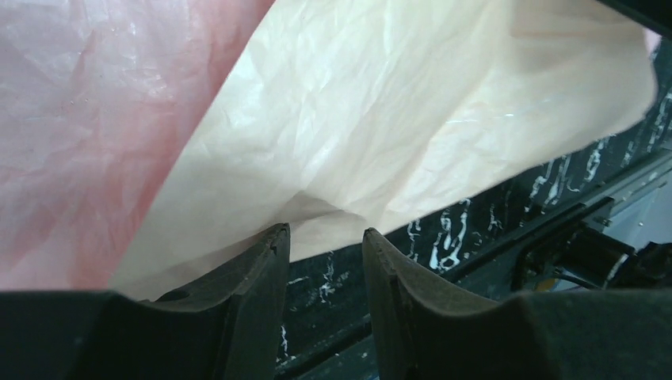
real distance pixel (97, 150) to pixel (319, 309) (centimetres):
17.4
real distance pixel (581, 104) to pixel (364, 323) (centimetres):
23.0
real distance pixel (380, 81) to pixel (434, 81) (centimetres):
3.8
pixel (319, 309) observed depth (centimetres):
24.7
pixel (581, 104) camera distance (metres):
0.234
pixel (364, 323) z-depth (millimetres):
286
